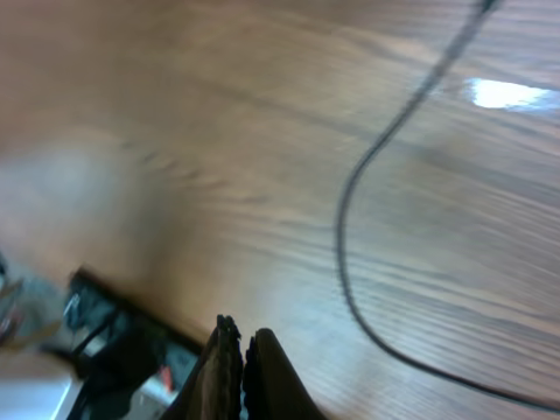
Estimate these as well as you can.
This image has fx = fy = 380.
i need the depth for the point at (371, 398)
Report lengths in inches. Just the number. 14.9
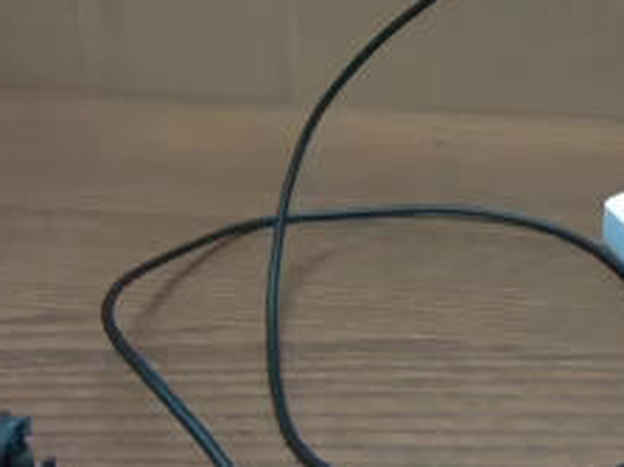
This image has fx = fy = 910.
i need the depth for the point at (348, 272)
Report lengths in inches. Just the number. 18.3
